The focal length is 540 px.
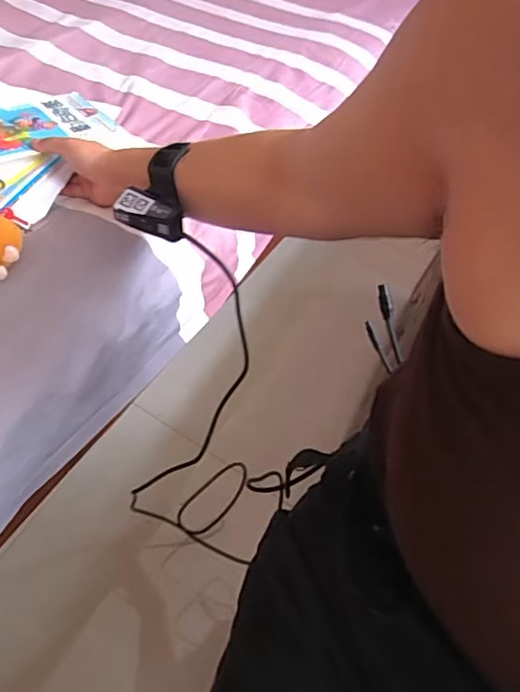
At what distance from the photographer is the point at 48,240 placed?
1.746ft

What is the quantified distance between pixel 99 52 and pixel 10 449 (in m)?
0.73

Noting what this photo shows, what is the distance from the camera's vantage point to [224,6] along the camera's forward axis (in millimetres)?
1113

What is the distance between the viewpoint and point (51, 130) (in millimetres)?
620

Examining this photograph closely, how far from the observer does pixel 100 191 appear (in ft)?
1.89

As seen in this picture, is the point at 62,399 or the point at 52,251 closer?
the point at 62,399

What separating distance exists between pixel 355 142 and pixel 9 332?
1.061 ft

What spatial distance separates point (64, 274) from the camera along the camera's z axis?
1.672ft

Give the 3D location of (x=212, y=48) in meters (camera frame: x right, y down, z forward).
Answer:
(-0.094, -0.561, 0.948)

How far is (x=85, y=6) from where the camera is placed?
96.9cm

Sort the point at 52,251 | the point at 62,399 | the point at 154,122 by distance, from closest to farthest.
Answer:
the point at 62,399
the point at 52,251
the point at 154,122

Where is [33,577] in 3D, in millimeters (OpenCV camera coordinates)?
(-351, 344, 825)

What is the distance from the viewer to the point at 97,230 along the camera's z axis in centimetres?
56.6

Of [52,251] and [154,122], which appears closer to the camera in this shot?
[52,251]

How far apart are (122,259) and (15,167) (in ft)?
0.59

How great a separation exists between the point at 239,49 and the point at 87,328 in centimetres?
71.9

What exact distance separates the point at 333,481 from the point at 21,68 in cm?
75.6

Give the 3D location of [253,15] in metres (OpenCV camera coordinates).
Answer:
(-0.020, -0.716, 1.098)

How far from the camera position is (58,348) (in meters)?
0.47

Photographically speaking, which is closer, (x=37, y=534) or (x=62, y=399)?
(x=62, y=399)

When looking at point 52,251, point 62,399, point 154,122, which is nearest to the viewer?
point 62,399

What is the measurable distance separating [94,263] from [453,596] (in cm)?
41.5

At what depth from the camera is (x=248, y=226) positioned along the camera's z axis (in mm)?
479
